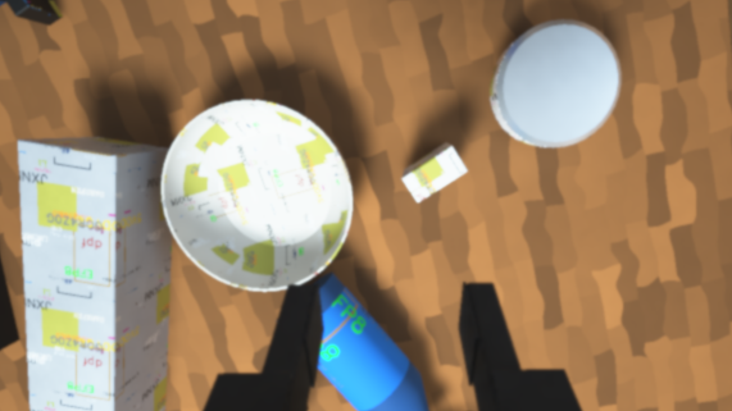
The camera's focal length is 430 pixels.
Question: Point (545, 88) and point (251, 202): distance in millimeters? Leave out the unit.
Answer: 240

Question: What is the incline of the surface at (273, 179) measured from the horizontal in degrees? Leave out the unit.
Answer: 0

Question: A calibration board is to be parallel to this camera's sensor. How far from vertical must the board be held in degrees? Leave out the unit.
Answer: 78

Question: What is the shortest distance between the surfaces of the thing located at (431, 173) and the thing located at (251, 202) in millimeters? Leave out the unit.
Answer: 37

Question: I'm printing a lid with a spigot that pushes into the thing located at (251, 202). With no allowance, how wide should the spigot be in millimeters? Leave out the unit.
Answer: 135

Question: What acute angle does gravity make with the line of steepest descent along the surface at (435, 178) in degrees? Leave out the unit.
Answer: 90

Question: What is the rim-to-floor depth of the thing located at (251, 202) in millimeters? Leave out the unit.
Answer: 43

